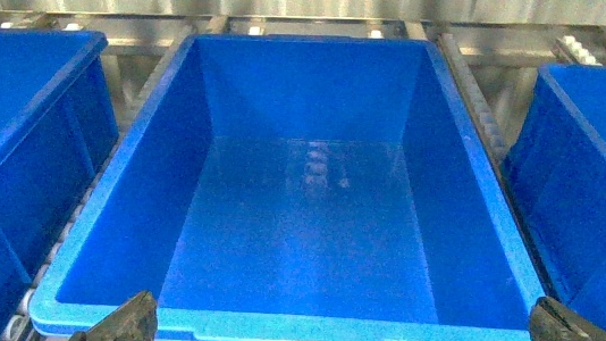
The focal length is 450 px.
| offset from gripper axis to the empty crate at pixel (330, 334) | 1.3 centimetres to the right, 14.0 centimetres down |
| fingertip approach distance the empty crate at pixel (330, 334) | 12.8 centimetres |
